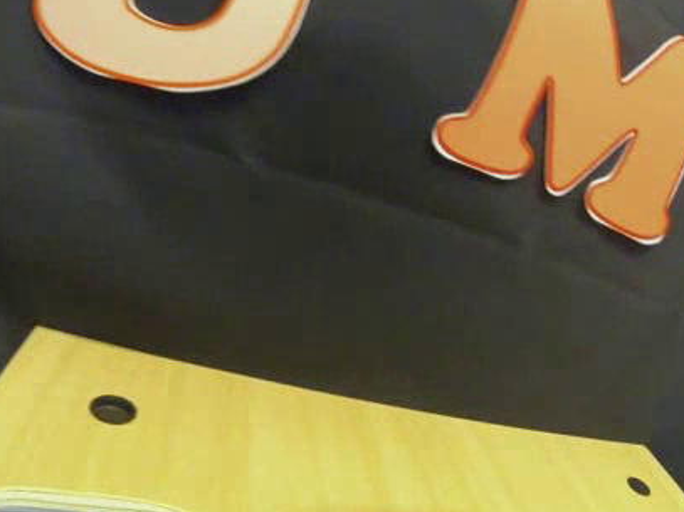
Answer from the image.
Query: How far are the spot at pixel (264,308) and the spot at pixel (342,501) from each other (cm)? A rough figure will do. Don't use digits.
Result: twenty-two centimetres
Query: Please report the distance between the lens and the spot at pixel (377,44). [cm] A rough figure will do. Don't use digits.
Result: forty-four centimetres
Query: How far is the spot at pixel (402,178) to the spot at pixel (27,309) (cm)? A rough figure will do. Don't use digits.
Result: thirty-eight centimetres
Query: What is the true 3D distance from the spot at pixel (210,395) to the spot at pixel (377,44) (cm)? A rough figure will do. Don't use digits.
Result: thirty-eight centimetres
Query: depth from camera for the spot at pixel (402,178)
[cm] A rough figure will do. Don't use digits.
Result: forty-eight centimetres
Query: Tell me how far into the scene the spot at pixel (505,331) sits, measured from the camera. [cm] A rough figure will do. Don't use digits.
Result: fifty-five centimetres
